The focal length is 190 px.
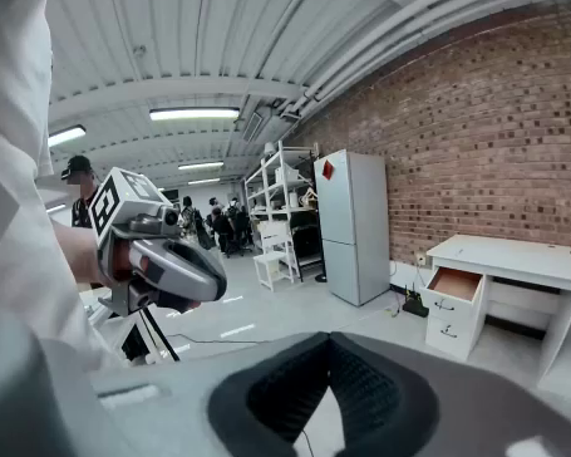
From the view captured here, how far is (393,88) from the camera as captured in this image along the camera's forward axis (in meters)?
1.500

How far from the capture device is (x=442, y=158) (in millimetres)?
1207

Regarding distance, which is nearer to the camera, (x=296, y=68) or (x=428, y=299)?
(x=428, y=299)

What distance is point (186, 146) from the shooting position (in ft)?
14.797

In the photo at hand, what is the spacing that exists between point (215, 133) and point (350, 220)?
3.886 m

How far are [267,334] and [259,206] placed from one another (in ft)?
11.472

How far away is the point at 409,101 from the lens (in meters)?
1.373

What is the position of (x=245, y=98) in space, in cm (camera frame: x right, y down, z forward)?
(-67.7, -195.5, 264.6)

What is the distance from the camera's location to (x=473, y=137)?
92.5 centimetres

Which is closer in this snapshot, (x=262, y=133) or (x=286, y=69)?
(x=286, y=69)

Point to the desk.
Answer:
(541, 265)

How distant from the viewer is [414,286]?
1597 millimetres

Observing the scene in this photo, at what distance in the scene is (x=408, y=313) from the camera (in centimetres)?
142.6

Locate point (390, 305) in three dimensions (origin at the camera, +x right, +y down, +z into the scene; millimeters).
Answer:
(1035, 785, 1616)

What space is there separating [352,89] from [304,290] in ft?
8.751

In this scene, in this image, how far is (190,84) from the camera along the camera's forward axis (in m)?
2.107

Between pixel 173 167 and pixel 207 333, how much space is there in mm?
5204

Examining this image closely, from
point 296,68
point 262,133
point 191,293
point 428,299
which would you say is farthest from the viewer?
point 262,133
